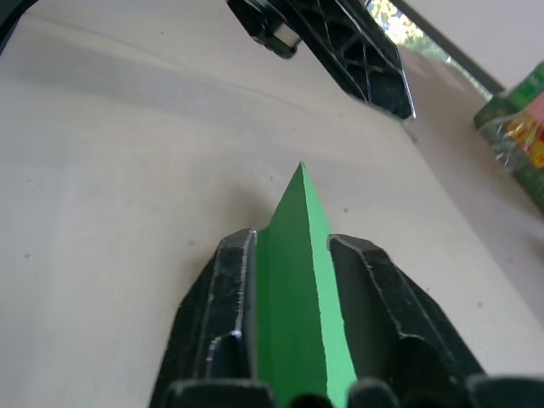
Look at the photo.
[request] Checking: how far is pixel (320, 118) from my camera right now, in cm? Number only.
[reply] 29.8
[request] For this image, determine the depth of pixel (490, 229). I need it in cm. Number only.
[reply] 30.0
[request] Can you tell me which is farther away, pixel (77, 193) or pixel (372, 301)?
[reply] pixel (77, 193)
